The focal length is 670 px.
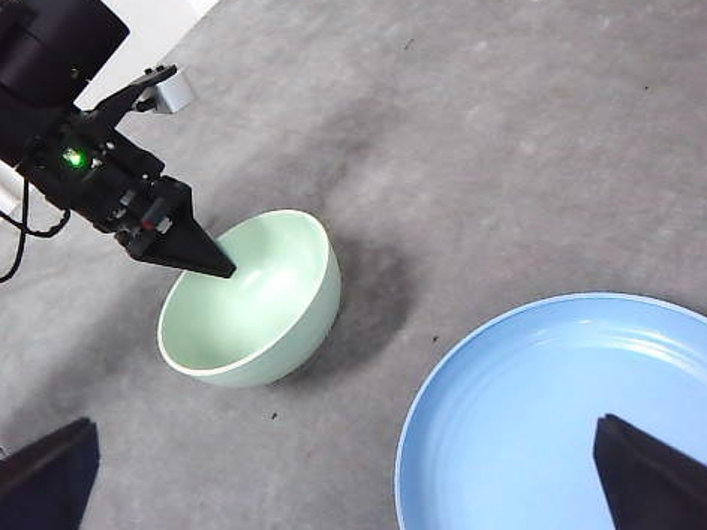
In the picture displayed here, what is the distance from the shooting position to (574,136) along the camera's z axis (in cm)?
49.0

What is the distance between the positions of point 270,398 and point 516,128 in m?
0.273

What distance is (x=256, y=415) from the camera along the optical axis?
1.515 ft

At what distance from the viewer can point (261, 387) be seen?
0.474 meters

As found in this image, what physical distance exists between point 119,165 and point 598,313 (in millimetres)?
302

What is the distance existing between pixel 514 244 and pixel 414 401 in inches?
5.38

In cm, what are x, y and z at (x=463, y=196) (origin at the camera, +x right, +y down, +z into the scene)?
(8.1, -5.0, 50.0)

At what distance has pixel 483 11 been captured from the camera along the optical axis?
61.8 cm

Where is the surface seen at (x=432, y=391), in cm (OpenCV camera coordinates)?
(4.6, 7.4, 39.3)

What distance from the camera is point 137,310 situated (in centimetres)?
57.6

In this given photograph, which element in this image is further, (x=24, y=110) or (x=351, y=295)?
(x=351, y=295)

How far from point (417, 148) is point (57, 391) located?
1.175ft

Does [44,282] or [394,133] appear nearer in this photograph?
[394,133]

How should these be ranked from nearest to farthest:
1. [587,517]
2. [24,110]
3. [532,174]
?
[587,517] < [24,110] < [532,174]

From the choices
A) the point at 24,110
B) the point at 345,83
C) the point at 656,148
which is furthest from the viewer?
the point at 345,83

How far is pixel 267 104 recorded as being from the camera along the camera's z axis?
67.6 centimetres

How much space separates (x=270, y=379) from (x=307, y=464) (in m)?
0.058

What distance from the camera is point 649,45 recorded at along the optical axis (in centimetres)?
51.1

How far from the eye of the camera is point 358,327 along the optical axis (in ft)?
1.539

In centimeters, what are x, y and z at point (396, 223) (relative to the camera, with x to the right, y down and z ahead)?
(3.2, -3.1, 51.3)

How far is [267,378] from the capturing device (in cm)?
42.7

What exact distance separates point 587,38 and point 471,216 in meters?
0.185

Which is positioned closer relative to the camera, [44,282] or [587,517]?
[587,517]
